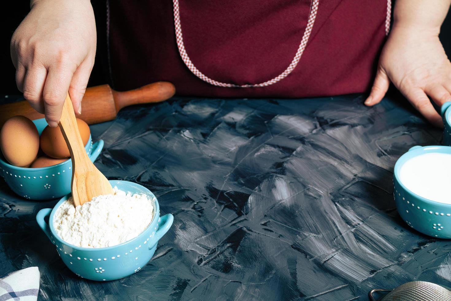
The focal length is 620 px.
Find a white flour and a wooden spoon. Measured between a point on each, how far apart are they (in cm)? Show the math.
White flour: pixel (103, 220), depth ≈ 60.8 cm
Wooden spoon: pixel (81, 161), depth ≈ 65.8 cm
Offset in the image plane ≈ 6.5 cm
Depth offset = 65.8 - 60.8 = 5.0 cm
Distance = √(offset in the image plane² + depth offset²) = √(6.5² + 5.0²) = 8.2 cm
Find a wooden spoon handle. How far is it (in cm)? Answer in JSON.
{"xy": [71, 133], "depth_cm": 65.7}
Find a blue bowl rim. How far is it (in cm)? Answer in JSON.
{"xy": [105, 248], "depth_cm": 58.8}
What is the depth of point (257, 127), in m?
0.869
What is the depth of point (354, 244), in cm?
66.4
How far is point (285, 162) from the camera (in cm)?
79.0
